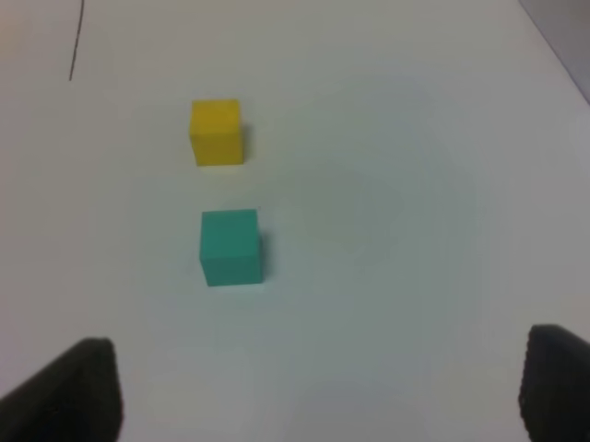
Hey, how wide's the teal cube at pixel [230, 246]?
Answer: Around 4 centimetres across.
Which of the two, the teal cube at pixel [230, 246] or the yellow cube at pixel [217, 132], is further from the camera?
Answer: The yellow cube, by depth.
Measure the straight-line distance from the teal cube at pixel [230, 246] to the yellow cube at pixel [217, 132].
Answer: Around 12 centimetres.
